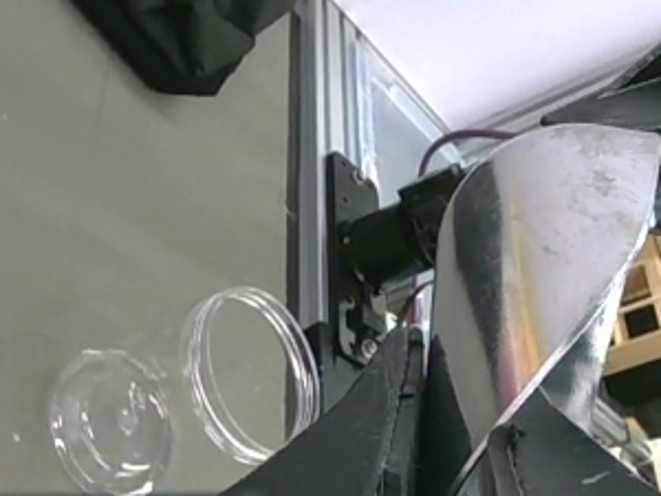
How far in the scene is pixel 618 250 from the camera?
0.123 metres

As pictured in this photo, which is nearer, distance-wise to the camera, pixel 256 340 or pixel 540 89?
pixel 256 340

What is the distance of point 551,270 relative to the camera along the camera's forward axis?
0.397 feet

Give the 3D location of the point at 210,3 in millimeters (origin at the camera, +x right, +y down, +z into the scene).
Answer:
(-77, -161, 579)

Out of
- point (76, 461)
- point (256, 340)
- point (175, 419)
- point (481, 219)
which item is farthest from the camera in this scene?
point (256, 340)

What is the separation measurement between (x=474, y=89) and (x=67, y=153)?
0.609 metres

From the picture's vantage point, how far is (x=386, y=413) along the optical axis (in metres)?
0.103

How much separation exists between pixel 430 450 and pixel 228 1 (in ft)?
1.860

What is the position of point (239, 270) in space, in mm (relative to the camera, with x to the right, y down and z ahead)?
(-61, 15, 605)

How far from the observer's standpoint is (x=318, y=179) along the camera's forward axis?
726mm

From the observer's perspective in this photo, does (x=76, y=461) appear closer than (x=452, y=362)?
No

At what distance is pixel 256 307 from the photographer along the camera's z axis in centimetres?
60.5

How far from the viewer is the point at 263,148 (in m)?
0.688

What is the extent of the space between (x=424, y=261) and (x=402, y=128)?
28.9 centimetres

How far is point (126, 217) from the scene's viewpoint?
527 mm

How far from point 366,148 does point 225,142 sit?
221 millimetres

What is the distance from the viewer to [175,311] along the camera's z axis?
534 mm

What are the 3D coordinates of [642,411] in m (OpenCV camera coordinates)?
(1.539, 0.807, 4.100)

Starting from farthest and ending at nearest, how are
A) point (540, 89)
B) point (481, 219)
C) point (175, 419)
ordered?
point (540, 89) → point (175, 419) → point (481, 219)

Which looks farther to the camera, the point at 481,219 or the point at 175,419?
the point at 175,419

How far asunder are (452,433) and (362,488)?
33mm

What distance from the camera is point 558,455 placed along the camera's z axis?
87 millimetres

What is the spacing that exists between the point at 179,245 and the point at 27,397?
6.30 inches
